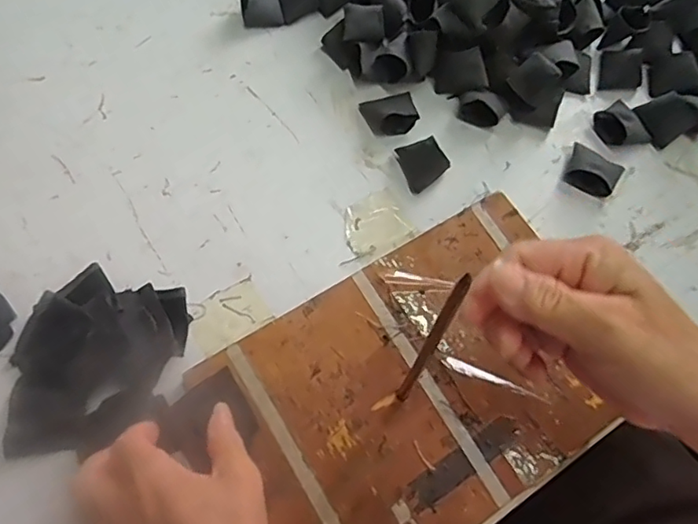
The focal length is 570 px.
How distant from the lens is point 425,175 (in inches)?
17.67

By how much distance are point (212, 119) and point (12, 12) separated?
225 mm

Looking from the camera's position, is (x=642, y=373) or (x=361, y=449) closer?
(x=642, y=373)

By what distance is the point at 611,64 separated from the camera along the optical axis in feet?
1.63

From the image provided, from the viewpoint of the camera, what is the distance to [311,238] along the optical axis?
17.37 inches

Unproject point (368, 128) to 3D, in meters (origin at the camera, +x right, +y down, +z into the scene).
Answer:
(0.017, -0.116, 0.481)

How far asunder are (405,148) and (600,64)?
0.21 metres

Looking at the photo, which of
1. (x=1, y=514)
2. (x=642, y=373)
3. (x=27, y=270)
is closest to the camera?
(x=642, y=373)

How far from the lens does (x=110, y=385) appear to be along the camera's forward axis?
38.5cm

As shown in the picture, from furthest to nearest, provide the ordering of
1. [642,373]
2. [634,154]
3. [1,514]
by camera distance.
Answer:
1. [634,154]
2. [1,514]
3. [642,373]

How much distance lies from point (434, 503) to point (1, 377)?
0.30 m

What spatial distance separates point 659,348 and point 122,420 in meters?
0.32

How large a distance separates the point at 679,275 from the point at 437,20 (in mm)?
280

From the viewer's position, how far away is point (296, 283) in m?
0.43

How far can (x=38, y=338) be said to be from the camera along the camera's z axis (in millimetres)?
396

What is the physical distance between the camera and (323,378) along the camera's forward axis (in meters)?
0.39

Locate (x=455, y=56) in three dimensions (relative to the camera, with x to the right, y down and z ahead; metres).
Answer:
(0.093, -0.179, 0.478)

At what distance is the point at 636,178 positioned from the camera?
1.518 ft

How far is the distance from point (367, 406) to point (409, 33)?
1.028ft

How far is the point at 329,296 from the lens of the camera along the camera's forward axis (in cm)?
41.3

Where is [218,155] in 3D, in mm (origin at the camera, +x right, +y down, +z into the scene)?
(-107, -89, 464)

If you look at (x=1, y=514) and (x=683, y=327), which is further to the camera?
(x=1, y=514)
